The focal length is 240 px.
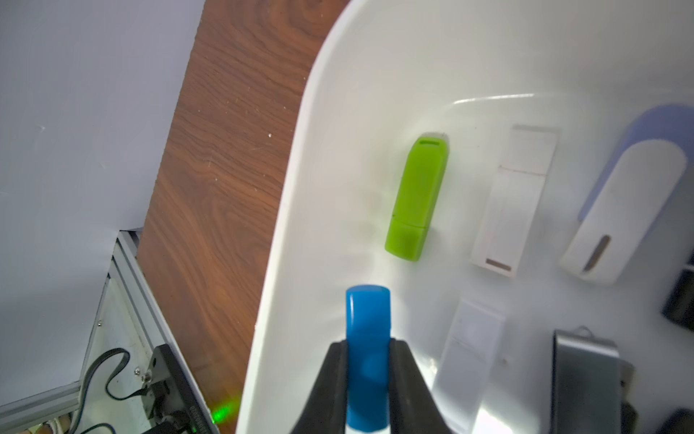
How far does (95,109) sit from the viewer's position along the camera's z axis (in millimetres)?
292

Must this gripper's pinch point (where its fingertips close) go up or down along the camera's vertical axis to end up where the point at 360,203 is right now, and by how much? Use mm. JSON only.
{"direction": "up", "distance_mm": 58}

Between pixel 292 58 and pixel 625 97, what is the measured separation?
19.9cm

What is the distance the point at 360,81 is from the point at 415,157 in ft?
0.148

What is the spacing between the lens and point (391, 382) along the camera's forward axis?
7.7cm

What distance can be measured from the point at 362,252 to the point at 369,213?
0.065 ft

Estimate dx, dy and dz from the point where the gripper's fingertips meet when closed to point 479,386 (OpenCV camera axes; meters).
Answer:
(0.050, 0.019, 0.014)

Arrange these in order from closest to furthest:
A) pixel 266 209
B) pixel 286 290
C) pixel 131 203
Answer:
1. pixel 286 290
2. pixel 266 209
3. pixel 131 203

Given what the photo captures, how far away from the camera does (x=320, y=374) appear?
7.3 centimetres

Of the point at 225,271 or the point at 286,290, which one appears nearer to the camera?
the point at 286,290

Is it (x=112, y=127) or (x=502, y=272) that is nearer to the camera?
(x=502, y=272)

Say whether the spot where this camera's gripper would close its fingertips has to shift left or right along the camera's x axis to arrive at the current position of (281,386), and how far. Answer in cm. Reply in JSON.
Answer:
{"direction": "left", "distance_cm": 3.5}

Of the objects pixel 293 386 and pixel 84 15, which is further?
pixel 84 15

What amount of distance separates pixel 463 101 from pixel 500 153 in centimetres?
2.8

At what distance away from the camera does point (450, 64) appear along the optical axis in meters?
0.097

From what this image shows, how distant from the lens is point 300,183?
3.48 inches

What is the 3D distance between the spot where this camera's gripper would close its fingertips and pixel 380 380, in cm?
1.3

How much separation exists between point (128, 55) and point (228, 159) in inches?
8.02

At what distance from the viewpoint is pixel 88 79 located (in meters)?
0.278

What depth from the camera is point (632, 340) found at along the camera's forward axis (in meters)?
0.085

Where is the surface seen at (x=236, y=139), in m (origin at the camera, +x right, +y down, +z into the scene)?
(-0.112, -0.069, 0.227)

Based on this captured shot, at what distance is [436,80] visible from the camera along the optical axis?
104mm

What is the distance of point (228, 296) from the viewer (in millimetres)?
215

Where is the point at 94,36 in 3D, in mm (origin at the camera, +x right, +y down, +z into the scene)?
(-287, -185, 266)

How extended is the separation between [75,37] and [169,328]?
30.7 cm

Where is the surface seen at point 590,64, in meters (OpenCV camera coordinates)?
(0.080, -0.049, 0.083)

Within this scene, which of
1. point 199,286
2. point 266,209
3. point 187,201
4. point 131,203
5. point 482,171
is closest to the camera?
point 482,171
